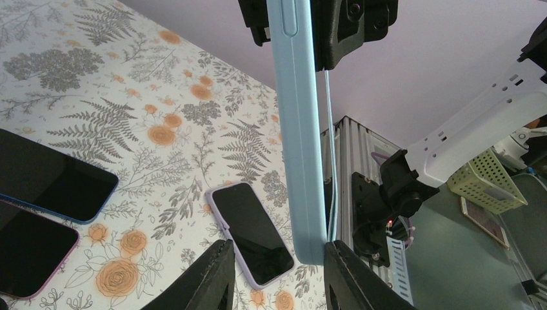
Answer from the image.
[request] Which half of the picture would contain the dark phone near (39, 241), right or left, after a flip that keeps the left and right edges where they are?
[1] left
[2] right
[reply] [1] left
[request] Suppose the arm on whichever side of the frame is closer handles the dark phone. Is that the right-side arm?
[1] no
[2] yes
[reply] [1] no
